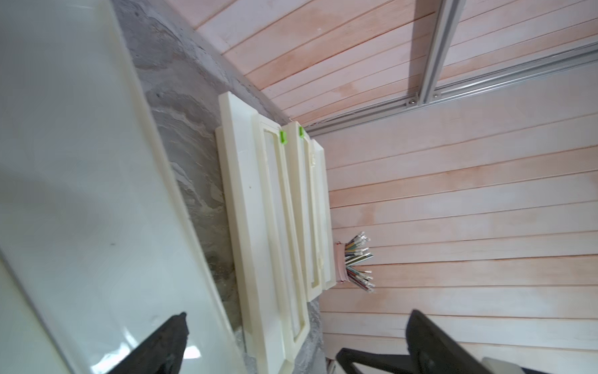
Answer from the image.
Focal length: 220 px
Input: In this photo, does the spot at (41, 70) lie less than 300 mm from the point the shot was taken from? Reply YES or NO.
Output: YES
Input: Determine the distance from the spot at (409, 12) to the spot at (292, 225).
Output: 408 mm
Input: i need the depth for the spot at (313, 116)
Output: 725 mm
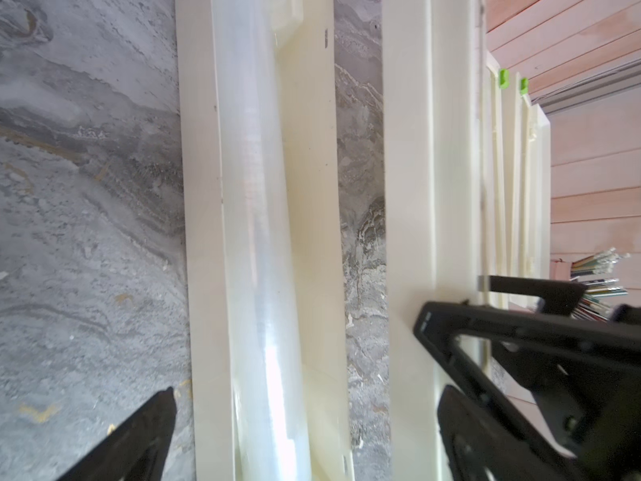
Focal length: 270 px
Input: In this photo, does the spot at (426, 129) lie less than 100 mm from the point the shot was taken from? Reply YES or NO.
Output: NO
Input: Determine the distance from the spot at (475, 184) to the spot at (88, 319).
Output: 205 mm
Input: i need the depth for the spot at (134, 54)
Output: 162 mm
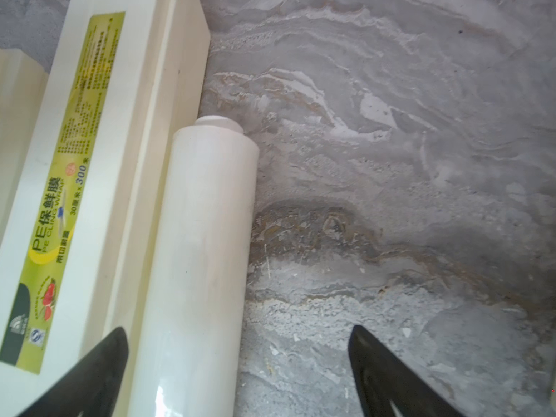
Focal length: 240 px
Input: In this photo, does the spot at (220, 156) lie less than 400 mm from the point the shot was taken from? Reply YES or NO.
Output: YES
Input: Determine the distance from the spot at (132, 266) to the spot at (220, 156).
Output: 84 mm
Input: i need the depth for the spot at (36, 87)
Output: 170 mm
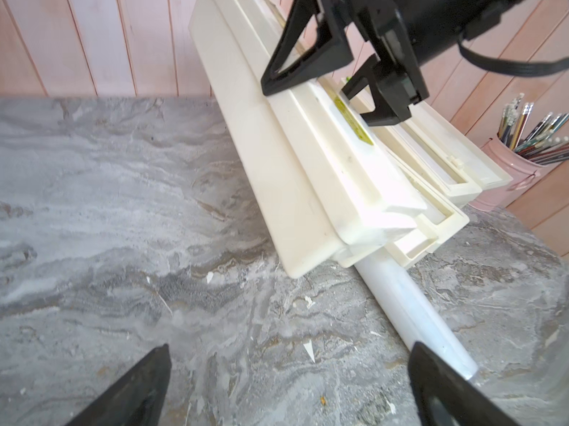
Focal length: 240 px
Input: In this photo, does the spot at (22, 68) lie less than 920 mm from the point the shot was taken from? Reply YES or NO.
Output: YES
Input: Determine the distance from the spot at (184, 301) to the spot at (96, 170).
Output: 219 mm
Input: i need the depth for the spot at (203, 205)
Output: 332 mm
